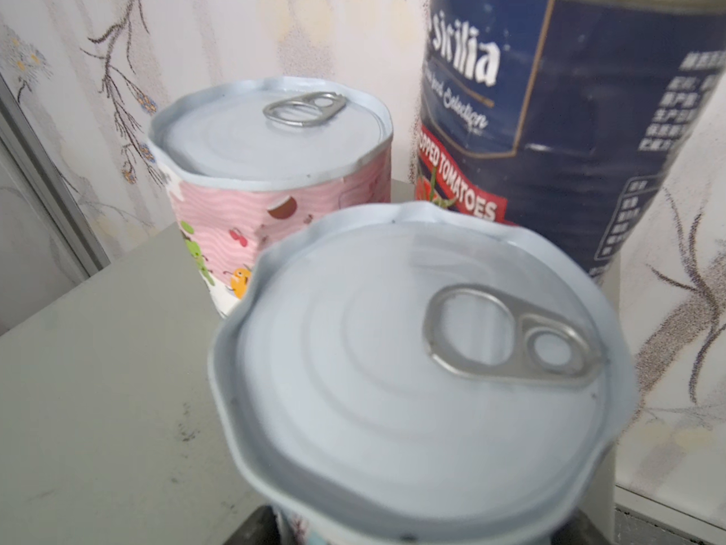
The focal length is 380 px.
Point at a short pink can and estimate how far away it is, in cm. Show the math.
Pixel: (270, 153)
Opposite edges: (177, 219), (390, 117)
Span in the image = √((390 − 177)² + (219 − 117)²) = 236 px
Actual span ≈ 7.6 cm
Depth = focal length × actual span / span in the image = 380 × 7.6 / 236 = 12.2 cm
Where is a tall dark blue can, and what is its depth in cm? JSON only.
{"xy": [571, 78], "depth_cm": 7.0}
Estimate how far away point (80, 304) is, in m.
0.15
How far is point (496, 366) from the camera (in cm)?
6.7
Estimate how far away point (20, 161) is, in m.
0.51
